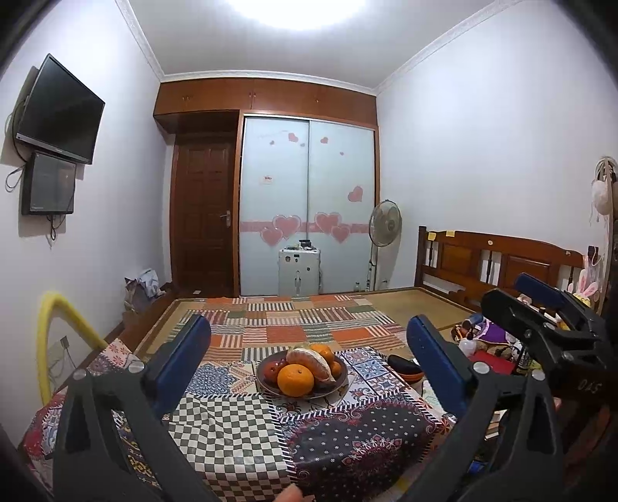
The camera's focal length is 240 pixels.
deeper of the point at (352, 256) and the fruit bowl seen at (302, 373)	the point at (352, 256)
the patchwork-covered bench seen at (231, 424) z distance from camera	0.31 m
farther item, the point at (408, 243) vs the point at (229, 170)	the point at (229, 170)
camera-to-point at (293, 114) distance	2.22 m
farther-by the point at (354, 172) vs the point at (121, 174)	1.02 m
